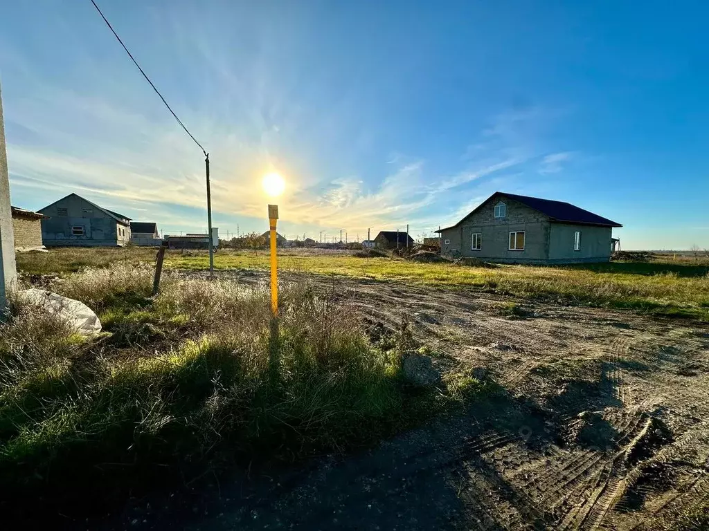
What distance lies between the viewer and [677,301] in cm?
841

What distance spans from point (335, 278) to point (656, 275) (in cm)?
1486

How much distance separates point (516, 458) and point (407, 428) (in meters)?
0.86

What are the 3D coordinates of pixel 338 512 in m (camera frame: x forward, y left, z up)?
(1.91, 0.10, -1.51)

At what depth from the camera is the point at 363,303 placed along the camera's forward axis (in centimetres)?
832

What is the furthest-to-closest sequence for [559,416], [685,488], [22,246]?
[22,246]
[559,416]
[685,488]

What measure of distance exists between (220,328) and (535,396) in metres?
3.60

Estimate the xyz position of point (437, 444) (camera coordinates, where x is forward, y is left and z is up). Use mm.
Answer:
(2545, -673, -1456)

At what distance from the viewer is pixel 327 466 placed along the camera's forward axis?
229 centimetres

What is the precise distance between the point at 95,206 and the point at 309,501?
52.5m

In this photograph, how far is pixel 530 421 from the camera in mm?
2877

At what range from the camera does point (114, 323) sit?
5180 mm

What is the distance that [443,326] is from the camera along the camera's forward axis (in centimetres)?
607

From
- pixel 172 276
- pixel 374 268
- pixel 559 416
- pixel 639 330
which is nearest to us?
pixel 559 416

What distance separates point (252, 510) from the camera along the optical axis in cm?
192

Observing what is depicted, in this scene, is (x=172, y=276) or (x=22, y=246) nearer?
(x=172, y=276)

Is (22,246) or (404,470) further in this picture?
(22,246)

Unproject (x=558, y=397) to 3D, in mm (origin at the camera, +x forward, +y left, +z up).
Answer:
(3283, -2140, -1392)

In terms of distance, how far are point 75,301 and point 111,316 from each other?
23.4 inches

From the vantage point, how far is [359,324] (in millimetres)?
4668

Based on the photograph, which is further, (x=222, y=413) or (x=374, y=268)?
(x=374, y=268)

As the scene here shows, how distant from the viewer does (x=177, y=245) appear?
53000mm

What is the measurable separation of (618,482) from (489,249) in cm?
2529
